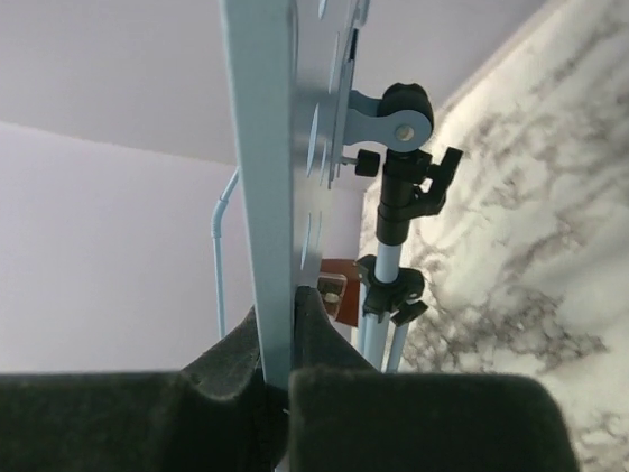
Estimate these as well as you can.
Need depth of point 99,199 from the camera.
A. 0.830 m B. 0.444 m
A
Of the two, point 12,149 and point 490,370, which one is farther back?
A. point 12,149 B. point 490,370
A
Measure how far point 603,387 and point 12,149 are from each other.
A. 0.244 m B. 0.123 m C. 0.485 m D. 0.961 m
D
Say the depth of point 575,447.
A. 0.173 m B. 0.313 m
B
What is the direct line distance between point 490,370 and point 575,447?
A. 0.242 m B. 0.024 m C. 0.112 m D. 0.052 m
C
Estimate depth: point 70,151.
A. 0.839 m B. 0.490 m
A
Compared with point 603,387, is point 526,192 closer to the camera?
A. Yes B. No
B
